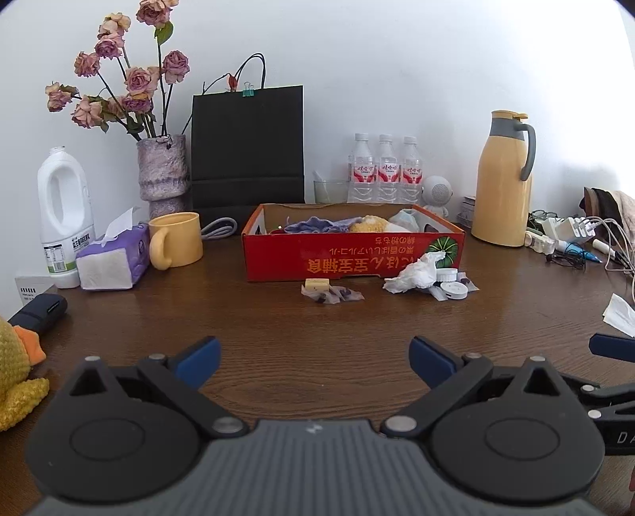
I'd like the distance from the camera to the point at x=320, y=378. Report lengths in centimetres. 24.3 centimetres or so.
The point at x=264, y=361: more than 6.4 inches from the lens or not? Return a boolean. true
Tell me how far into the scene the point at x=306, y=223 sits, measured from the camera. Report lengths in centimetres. About 43.9 centimetres.
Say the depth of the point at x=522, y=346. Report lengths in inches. Its depth is about 10.2 inches.
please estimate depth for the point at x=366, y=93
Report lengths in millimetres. 654 millimetres.
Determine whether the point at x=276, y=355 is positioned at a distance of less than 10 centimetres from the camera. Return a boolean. false
